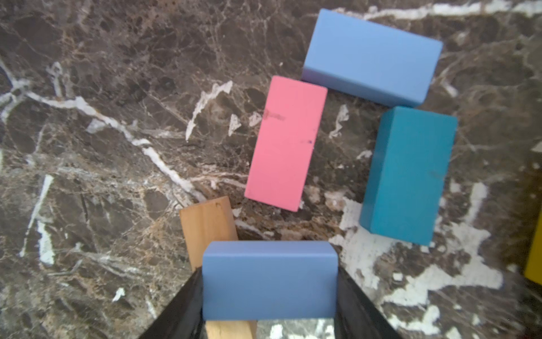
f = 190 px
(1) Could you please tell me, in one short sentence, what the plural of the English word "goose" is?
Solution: The plural of "goose" is "geese".
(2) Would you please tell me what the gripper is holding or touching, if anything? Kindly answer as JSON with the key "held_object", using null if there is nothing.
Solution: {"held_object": "light blue block"}
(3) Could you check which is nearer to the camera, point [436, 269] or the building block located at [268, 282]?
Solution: The building block located at [268, 282].
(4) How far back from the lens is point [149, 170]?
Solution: 0.118 metres.
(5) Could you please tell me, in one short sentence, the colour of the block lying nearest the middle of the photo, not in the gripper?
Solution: That block is pink.
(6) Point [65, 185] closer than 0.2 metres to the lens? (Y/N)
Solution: Y.
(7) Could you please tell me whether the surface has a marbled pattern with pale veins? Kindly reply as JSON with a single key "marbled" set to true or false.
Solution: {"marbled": true}
